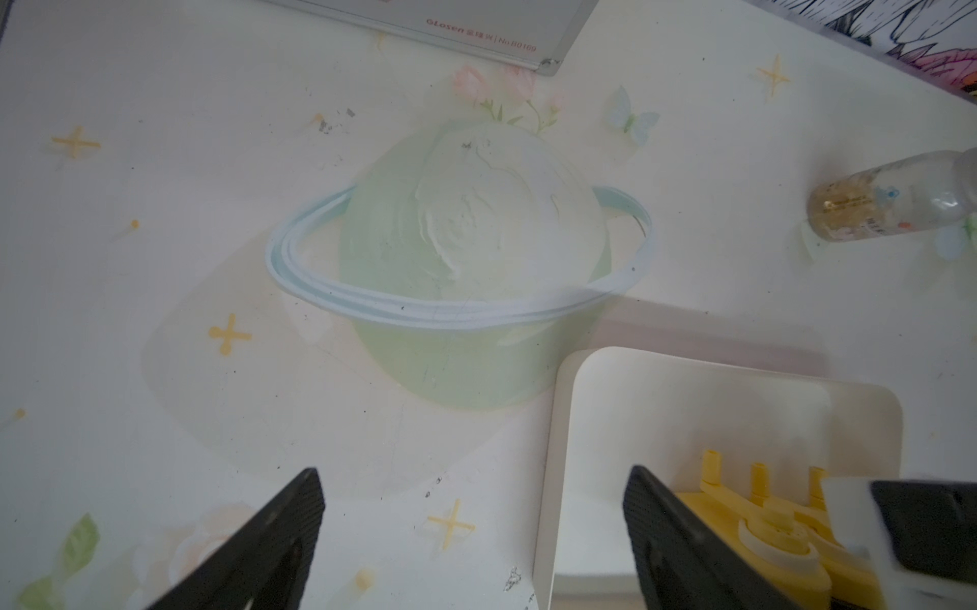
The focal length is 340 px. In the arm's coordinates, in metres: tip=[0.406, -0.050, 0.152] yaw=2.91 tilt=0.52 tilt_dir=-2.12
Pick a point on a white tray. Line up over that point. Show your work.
White tray: at (661, 412)
Spot straight below the gripper: (443, 379)
Gap right in the picture ≈ 0.167 m
Gap up in the picture ≈ -0.032 m
Picture right, in the arm's axes = (cos(yaw), sin(yaw)) = (cos(2.91), sin(2.91)) = (-0.973, 0.230)
Picture up, in the arm's axes = (-sin(yaw), cos(yaw)) = (-0.230, -0.973)
Move = gap right × picture right + gap up × picture up = 0.167 × (-0.973, 0.230) + (-0.032) × (-0.230, -0.973) = (-0.155, 0.070) m
Goal = tip + move = (0.406, -0.050) + (-0.155, 0.070) = (0.251, 0.020) m
Length of the move = √((-0.155)² + 0.070²) = 0.170 m
Lined up already (within 0.02 m)? 0.170 ≥ 0.02, so no
